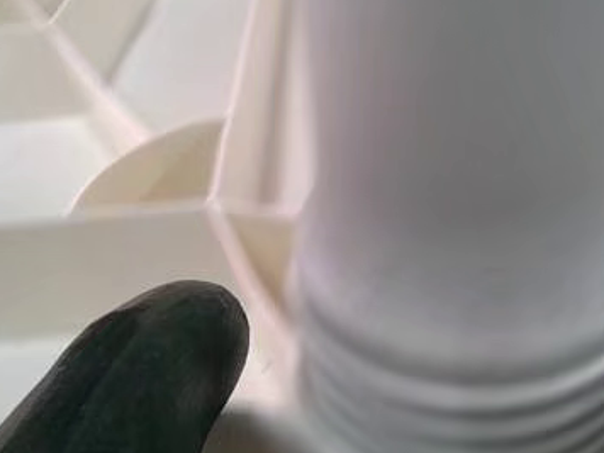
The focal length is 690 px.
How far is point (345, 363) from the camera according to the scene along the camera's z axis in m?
0.068

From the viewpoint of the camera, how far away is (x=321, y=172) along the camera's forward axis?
65 millimetres

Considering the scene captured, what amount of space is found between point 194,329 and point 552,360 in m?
0.040

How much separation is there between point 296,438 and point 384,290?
3.6 centimetres

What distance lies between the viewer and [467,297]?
0.062 meters

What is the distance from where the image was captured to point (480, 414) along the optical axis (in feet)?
0.210

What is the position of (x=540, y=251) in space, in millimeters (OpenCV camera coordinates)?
(22, 2, 60)

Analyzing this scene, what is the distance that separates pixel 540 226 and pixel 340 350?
23 millimetres

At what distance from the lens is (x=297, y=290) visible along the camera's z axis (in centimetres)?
7.0

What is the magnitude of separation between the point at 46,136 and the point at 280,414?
0.480 ft

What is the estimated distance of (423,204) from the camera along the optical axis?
0.059 m

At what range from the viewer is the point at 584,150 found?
5.8 centimetres

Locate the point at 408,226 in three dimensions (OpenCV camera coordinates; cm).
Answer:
(1.0, 0.0, 6.1)

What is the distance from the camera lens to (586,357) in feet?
0.204

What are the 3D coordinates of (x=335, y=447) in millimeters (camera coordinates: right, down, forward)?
(4, 26, 80)

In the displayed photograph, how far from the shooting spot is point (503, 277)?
0.200 ft
